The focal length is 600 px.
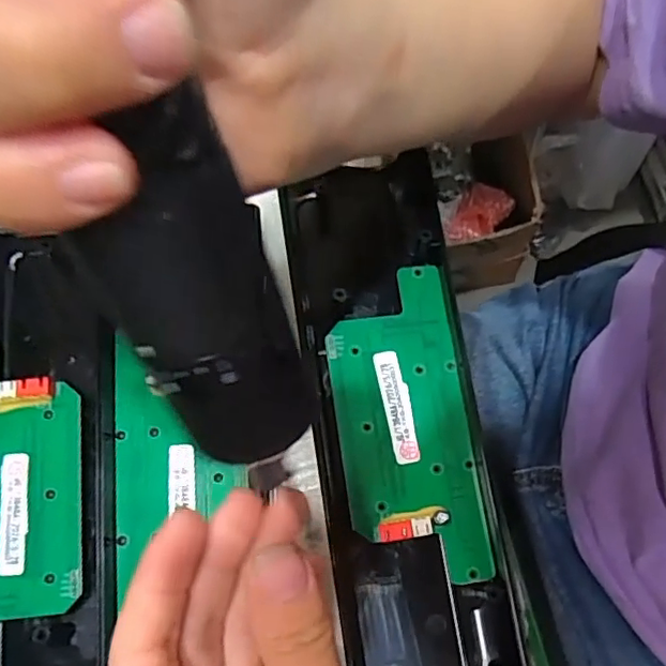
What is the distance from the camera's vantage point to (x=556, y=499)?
39.8cm

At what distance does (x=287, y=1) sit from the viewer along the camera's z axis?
0.12 meters

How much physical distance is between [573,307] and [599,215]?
0.76 metres

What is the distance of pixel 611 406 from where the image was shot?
0.34m

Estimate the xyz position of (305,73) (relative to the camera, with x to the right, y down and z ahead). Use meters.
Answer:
(-0.004, -0.051, 0.139)

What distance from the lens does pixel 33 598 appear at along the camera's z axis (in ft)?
0.79

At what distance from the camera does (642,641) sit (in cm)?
34.3

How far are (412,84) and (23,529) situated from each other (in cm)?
22.1

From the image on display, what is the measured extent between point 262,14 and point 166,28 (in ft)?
0.11

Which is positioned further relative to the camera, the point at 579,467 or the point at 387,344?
the point at 579,467

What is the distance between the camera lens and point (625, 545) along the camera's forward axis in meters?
0.34

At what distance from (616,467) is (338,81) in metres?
0.29

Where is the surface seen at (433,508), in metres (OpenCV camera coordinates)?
(0.042, 0.072, 0.233)

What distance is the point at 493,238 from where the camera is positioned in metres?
0.93

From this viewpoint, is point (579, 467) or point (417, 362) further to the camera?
point (579, 467)

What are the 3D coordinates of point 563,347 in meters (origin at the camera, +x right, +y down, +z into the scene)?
(0.167, 0.013, 0.417)

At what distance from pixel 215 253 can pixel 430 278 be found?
0.532ft

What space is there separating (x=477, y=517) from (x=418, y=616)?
4.7 cm

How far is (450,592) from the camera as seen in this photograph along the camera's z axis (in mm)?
226

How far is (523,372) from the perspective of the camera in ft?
1.35
